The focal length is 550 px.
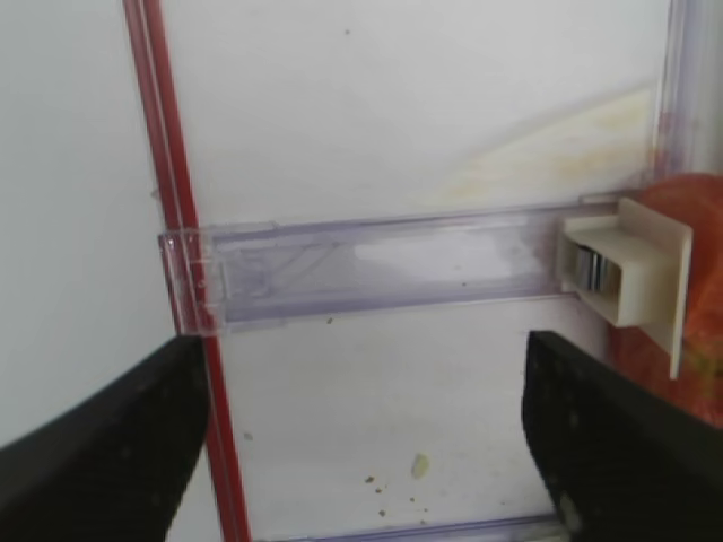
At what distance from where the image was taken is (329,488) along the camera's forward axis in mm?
226

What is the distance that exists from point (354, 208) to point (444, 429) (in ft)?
0.32

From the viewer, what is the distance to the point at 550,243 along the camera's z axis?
196 millimetres

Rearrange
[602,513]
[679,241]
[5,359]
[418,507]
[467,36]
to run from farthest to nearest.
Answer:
[418,507]
[5,359]
[467,36]
[679,241]
[602,513]

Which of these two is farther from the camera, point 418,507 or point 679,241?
point 418,507

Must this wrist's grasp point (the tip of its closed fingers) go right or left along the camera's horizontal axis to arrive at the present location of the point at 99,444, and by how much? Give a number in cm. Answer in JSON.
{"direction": "left", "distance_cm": 3.7}

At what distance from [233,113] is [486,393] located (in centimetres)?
13.9

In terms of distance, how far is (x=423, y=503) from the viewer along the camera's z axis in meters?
0.23

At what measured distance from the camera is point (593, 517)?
0.294 ft

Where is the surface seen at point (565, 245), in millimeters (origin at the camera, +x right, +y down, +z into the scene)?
(68, 0, 187)

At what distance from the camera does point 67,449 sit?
0.07 m

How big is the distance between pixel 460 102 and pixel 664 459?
132 millimetres

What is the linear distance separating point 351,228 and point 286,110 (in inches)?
1.77

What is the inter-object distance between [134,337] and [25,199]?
5.9 cm

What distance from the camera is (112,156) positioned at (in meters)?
0.18

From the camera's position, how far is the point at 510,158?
18.6 centimetres

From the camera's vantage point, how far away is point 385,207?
7.46 inches

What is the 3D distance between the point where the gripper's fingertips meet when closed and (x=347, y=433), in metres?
0.11

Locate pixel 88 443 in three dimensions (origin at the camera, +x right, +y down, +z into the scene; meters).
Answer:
(-0.037, 0.027, 0.076)

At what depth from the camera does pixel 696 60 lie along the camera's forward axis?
179 millimetres

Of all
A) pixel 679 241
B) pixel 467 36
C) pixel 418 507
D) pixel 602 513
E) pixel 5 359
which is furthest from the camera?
pixel 418 507

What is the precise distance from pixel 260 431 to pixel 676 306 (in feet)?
0.50

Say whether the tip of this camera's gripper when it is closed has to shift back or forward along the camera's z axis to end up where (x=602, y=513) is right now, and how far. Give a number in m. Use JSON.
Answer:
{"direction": "back", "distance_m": 0.035}

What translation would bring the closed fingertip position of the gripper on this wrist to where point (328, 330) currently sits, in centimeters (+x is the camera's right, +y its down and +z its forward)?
(-1.4, 0.4, 8.2)

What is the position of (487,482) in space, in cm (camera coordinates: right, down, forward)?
(5.1, 9.8, 22.9)

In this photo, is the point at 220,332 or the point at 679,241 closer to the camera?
the point at 679,241

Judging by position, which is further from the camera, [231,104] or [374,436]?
[374,436]
